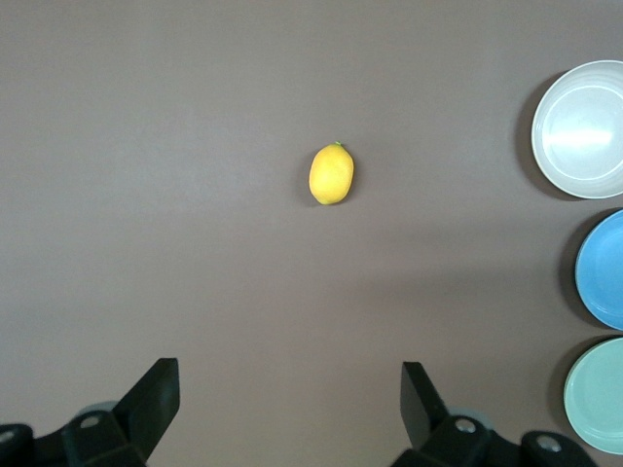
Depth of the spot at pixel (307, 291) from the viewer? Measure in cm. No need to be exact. 61 cm
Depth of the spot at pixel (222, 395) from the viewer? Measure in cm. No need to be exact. 63 cm
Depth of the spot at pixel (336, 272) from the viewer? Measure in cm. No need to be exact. 60 cm
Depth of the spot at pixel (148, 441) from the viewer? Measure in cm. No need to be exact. 12 cm
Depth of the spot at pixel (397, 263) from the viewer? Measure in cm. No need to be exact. 60 cm
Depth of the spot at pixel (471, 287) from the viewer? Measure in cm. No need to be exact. 60 cm
